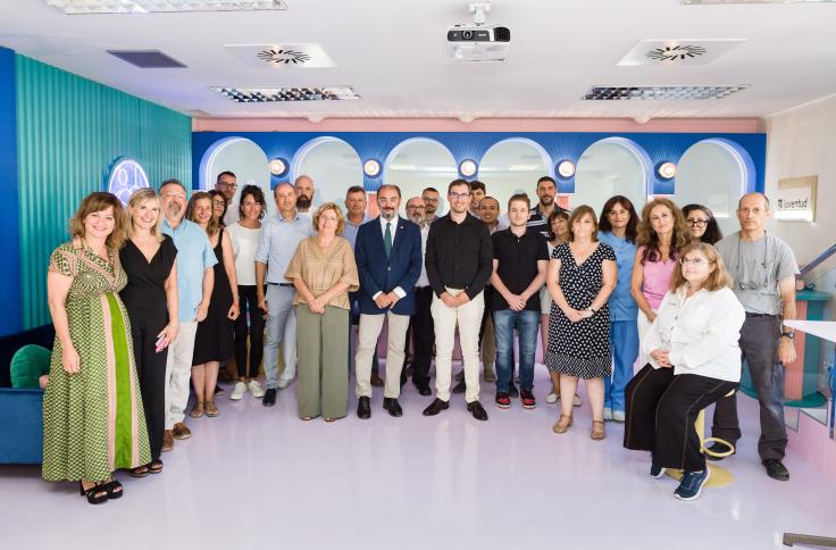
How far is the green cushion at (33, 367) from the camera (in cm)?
372.2
